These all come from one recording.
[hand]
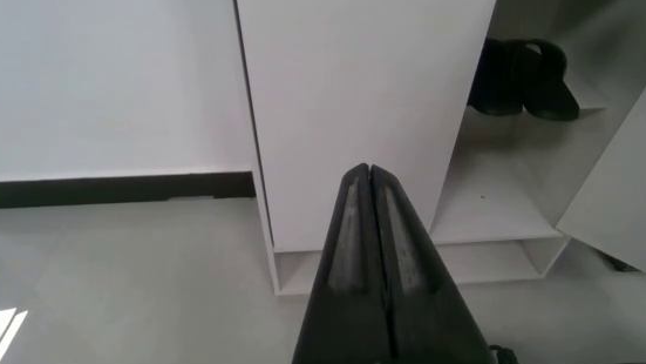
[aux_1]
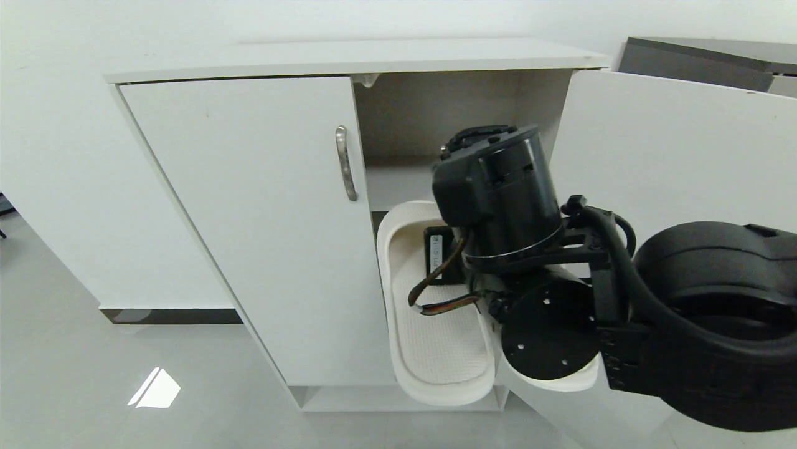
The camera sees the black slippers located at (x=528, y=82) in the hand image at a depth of 48.2 cm.
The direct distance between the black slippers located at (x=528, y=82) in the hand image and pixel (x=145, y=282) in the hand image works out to 66.5 cm.
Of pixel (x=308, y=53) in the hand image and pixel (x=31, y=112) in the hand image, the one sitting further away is pixel (x=31, y=112) in the hand image.
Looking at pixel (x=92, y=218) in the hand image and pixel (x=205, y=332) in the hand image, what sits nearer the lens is pixel (x=205, y=332) in the hand image.
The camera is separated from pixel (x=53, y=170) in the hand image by 72.5 cm.
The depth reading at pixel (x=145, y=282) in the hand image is 65.8 cm.
